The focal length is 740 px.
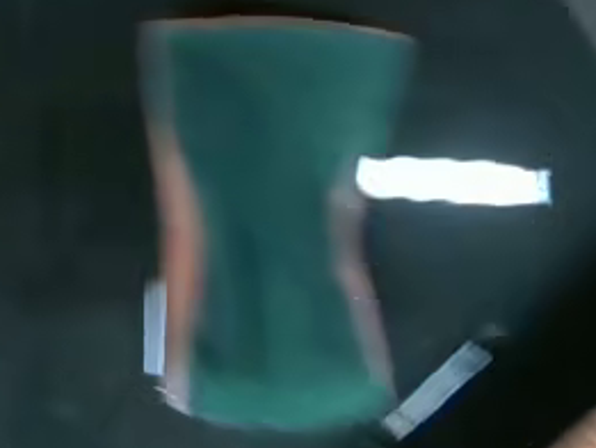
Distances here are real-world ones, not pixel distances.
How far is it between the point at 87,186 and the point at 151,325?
0.04m

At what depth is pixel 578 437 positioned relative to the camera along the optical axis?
17.5 cm

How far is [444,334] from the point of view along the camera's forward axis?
20.4 cm

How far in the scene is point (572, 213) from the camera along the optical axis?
20.0 centimetres

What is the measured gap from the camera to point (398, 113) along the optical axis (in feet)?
0.61

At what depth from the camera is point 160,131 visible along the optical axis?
17.7 cm

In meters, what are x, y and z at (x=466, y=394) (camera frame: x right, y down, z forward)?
(0.046, 0.046, 0.208)

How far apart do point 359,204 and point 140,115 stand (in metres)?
0.06

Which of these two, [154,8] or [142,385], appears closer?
[154,8]

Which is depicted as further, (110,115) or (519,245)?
(519,245)

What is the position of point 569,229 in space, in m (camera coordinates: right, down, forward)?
(0.071, 0.001, 0.202)

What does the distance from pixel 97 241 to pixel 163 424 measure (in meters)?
0.05

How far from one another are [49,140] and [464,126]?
104 millimetres

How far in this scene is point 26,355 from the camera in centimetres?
19.0

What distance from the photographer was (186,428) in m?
0.20

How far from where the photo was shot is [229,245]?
177 mm

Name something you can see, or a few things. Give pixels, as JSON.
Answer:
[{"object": "green sponge", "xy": [275, 222]}]
